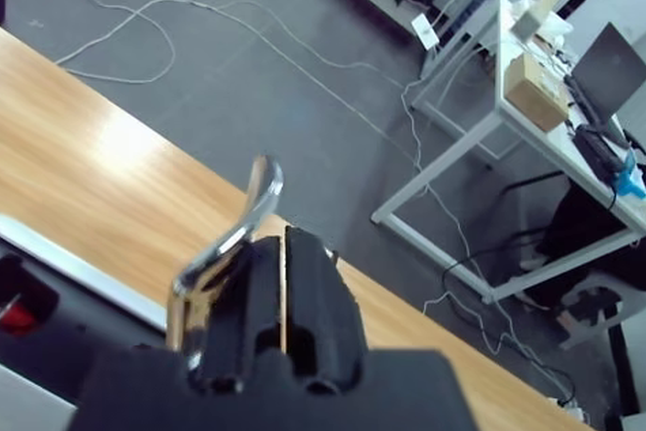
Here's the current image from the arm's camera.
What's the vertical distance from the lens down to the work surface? Approx. 41.9 centimeters
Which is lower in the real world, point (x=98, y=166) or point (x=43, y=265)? Point (x=98, y=166)
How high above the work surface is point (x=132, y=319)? Approx. 20.8 centimeters
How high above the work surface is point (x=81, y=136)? Approx. 0.0 centimeters
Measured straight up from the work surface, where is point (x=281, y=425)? Approx. 37.1 centimeters
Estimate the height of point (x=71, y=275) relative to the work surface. Approx. 21.0 centimeters
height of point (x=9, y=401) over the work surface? Approx. 20.6 centimeters
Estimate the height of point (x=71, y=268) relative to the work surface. Approx. 20.8 centimeters
